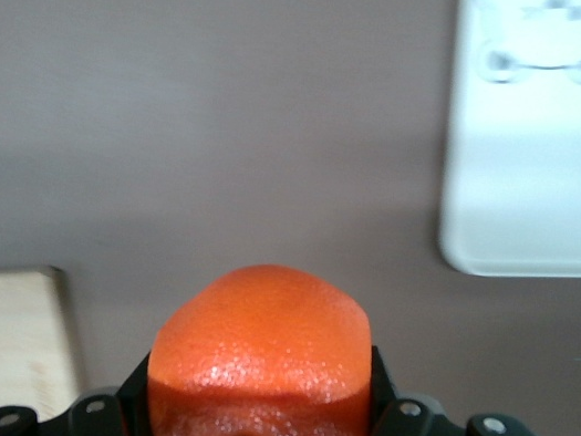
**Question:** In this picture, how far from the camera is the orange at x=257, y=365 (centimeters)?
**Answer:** 11.5 centimeters.

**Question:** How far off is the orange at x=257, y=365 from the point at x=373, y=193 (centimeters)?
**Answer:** 25.9 centimeters.

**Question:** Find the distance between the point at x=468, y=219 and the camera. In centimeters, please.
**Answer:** 35.2 centimeters.

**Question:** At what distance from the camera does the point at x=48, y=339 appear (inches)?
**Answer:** 14.9 inches.

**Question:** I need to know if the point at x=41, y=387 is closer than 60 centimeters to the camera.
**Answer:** Yep.

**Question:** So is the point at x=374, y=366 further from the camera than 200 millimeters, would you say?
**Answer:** Nope.

